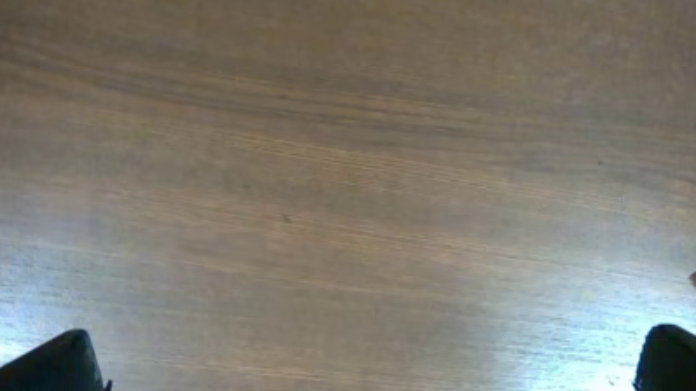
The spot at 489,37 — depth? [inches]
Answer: 14.1
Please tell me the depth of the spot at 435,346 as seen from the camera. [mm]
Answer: 406
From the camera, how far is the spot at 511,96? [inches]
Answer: 14.4
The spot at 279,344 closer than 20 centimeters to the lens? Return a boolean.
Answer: false
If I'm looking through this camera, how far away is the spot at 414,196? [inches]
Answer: 15.0
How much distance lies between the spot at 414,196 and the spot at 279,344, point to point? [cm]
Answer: 14.0
